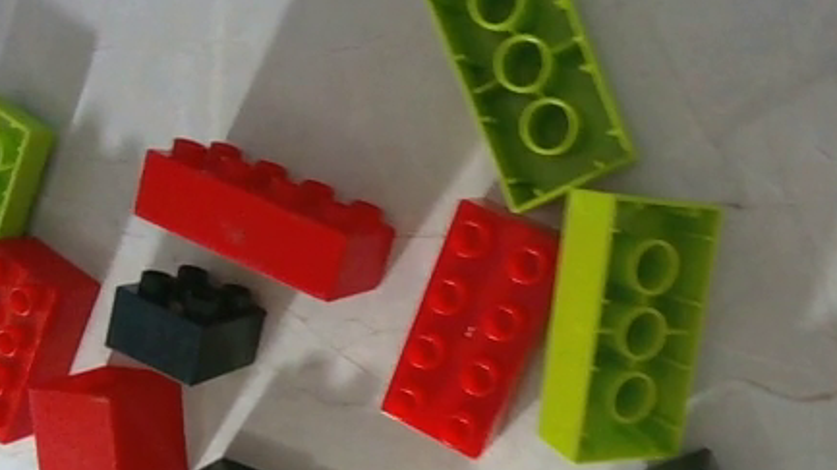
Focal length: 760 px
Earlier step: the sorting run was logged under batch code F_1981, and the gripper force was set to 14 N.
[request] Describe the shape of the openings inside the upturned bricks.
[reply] They are round, hollow tubes set in a row.
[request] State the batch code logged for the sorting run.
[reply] The batch code logged for the sorting run was F_1981.
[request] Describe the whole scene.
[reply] Several toy building bricks in red, lime green and black are scattered on a pale surface. Some lie with their studs showing, while others are turned to show their hollow undersides. Bands of light and shadow fall across the surface.
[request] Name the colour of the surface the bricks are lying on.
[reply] Light grey
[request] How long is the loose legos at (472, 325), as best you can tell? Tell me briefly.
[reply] Best guess, 6.3 centimetres.
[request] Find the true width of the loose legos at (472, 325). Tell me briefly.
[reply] About 3.3 centimetres across.
